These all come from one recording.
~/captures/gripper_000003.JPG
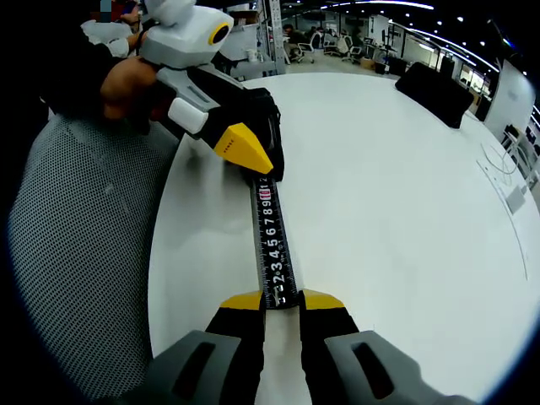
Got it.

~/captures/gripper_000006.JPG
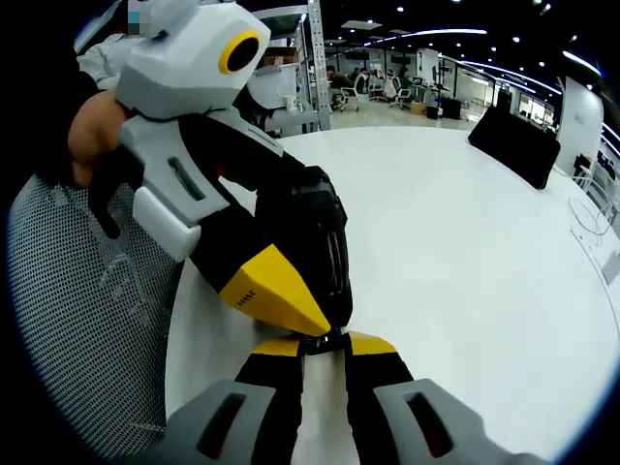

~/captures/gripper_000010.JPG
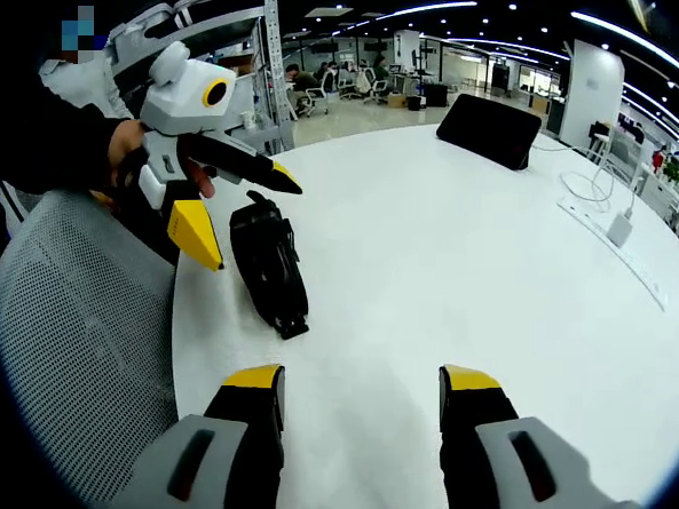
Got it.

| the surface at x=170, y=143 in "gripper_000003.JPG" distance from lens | 10.1 inches |
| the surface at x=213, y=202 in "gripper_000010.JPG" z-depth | 15.0 inches |
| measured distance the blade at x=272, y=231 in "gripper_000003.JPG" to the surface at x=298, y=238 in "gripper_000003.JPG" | 0.9 inches |
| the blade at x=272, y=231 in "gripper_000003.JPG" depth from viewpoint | 5.6 inches |
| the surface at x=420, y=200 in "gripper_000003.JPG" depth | 6.1 inches |
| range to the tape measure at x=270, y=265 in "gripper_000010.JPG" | 6.7 inches |
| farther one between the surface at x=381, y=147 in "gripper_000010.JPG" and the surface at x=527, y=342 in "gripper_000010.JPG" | The surface at x=381, y=147 in "gripper_000010.JPG" |
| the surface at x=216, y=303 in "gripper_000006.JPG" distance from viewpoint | 5.8 inches |
